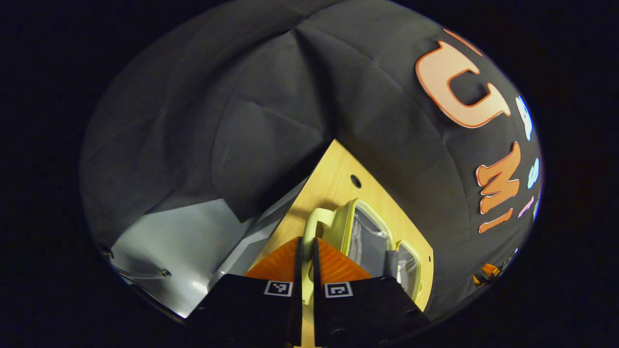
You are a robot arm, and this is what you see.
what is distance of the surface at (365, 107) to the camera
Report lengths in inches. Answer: 18.1 inches
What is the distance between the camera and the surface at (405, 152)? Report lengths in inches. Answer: 19.8 inches
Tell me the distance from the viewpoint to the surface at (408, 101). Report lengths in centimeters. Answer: 37.0 centimeters
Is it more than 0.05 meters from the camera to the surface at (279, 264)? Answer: yes
